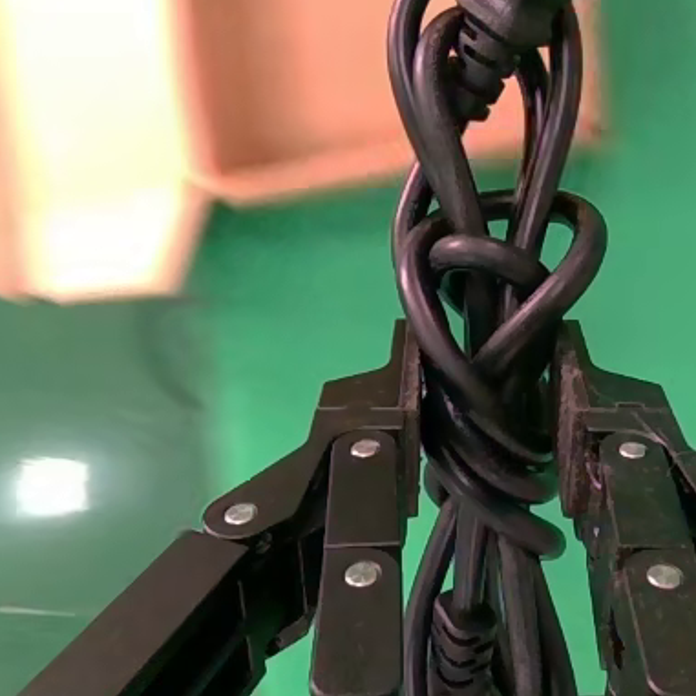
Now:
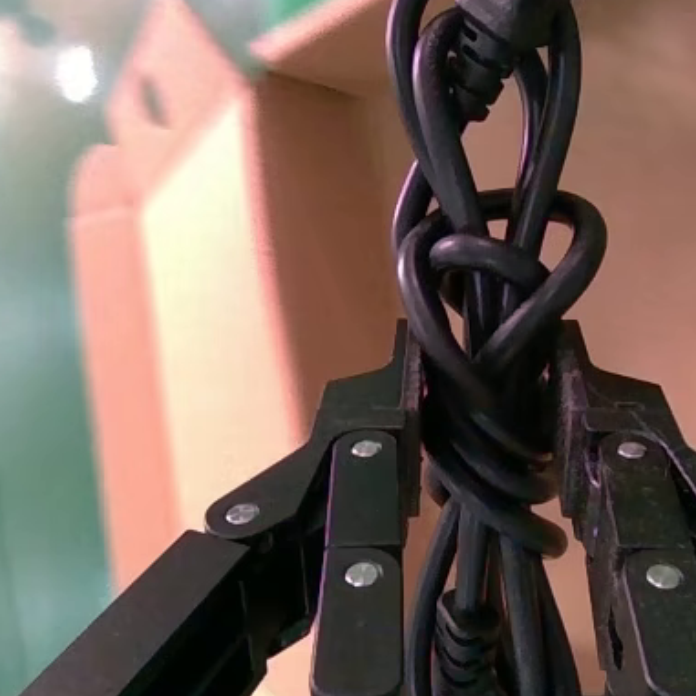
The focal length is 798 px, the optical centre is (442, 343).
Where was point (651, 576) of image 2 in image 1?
on the gripper
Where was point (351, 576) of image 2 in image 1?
on the gripper
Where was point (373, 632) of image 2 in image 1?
on the gripper
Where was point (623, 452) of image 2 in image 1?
on the gripper
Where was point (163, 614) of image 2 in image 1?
on the gripper
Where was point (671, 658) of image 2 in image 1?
on the gripper
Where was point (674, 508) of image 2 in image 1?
on the gripper
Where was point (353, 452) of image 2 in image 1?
on the gripper
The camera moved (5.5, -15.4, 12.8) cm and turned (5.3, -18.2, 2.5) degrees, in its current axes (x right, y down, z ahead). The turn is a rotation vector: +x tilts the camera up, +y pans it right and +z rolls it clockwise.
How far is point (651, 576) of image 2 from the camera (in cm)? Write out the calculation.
Match in image 1: it moves with the camera, so can't triangulate
Estimated depth ~ 9.8 cm
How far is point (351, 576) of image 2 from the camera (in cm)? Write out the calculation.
Match in image 1: it moves with the camera, so can't triangulate
Estimated depth ~ 9.7 cm
